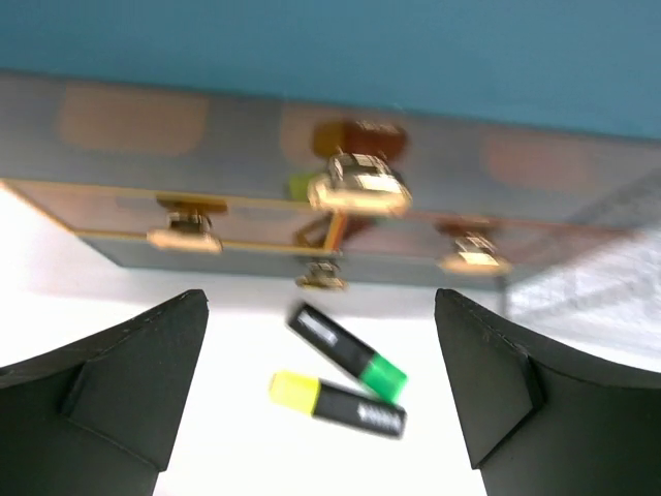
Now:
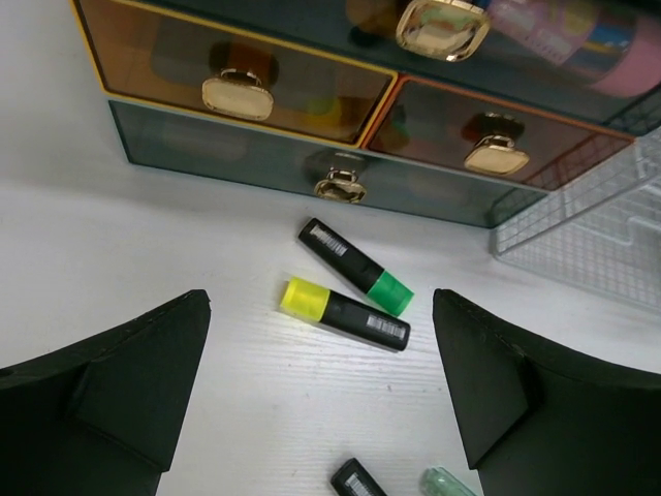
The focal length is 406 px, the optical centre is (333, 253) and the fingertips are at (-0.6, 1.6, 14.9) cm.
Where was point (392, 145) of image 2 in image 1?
[364, 243]
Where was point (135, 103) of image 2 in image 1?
[102, 237]
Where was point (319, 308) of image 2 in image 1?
[308, 401]
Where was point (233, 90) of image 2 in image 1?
[177, 236]
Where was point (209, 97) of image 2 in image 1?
[157, 240]
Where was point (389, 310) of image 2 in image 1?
[383, 394]
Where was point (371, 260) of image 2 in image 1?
[362, 343]
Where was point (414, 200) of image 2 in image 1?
[407, 275]
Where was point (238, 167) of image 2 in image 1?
[219, 264]
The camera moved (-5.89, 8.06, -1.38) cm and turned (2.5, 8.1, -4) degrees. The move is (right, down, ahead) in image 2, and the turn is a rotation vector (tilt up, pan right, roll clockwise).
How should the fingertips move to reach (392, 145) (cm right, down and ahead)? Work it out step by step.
In image 1: (364, 243)
Lens distortion: small
With the camera's turn undone = (364, 243) rotated by (-2.5, -8.1, 4) degrees = (307, 261)
Disparity in y = 261 - 145 = 116 px
Pixels from centre = 261 - 253 = 8 px
Depth = (focal length * move down - pixels from centre * move ahead) / disparity = (406 * 8.06 - 8 * (-1.38)) / 116 = (3272.36 - (-11.04)) / 116 = 3283.4 / 116 = 28.3 cm
Right of the camera = (x - centre x) * depth / focal length = (392 - 333) * 28.3 / 406 = 4.1 cm
Down from the camera = (y - centre y) * depth / focal length = (145 - 253) * 28.3 / 406 = -7.5 cm
From the fingertips = (right, down, depth) - fingertips = (4.1, -7.5, 28.3) - (-0.6, 1.6, 14.9) = (4.7, -9.1, 13.4) cm
Between the fingers? no
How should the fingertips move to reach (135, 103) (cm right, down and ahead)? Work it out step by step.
In image 1: (102, 237)
Lens distortion: small
With the camera's turn undone = (102, 237) rotated by (-2.5, -8.1, 4) degrees = (21, 234)
Disparity in y = 234 - 103 = 131 px
Pixels from centre = 234 - 253 = -19 px
Depth = (focal length * move down - pixels from centre * move ahead) / disparity = (406 * 8.06 - (-19) * (-1.38)) / 131 = (3272.36 - 26.22) / 131 = 3246.14 / 131 = 24.8 cm
Right of the camera ≈ -12.2 cm
Down from the camera ≈ -9.2 cm
From the fingertips = (right, down, depth) - fingertips = (-12.2, -9.2, 24.8) - (-0.6, 1.6, 14.9) = (-11.6, -10.8, 9.9) cm
Between the fingers? no
